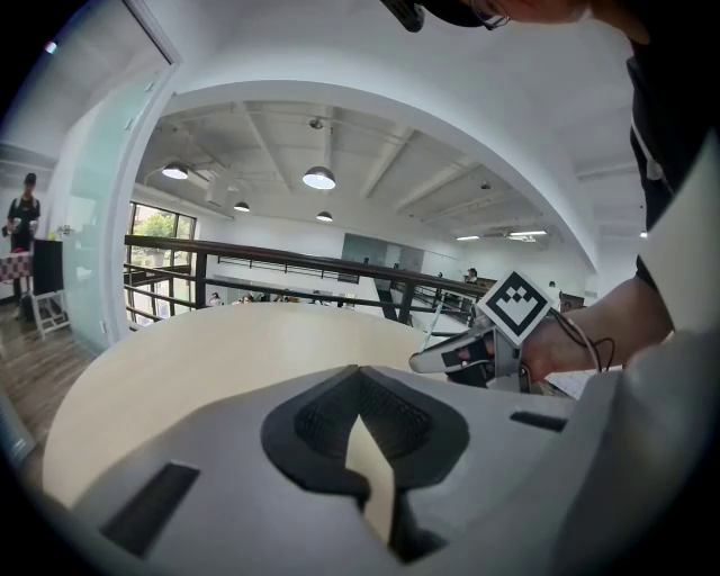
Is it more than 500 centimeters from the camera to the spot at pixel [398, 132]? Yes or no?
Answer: No
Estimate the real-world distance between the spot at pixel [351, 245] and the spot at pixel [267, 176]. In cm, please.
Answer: Somewhere around 396.3 centimeters.
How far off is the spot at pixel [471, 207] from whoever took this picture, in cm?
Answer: Estimated at 447.9 centimeters.
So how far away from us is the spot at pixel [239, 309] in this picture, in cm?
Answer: Approximately 56.5 centimeters.
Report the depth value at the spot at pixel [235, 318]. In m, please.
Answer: Looks like 0.491 meters.
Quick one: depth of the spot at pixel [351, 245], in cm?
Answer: I'd estimate 679.3 centimeters.
